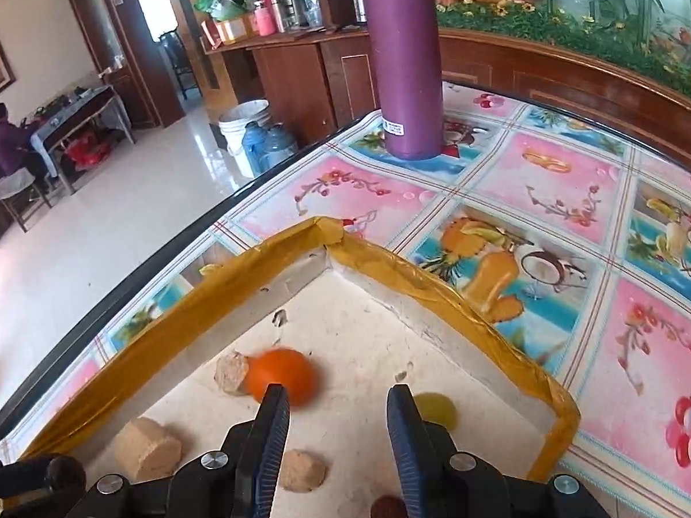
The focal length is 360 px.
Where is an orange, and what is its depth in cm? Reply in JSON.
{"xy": [283, 366], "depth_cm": 18.2}
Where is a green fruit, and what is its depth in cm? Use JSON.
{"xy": [437, 407], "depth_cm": 15.5}
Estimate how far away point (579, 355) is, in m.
0.174
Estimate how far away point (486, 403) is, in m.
0.167
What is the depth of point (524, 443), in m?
0.149
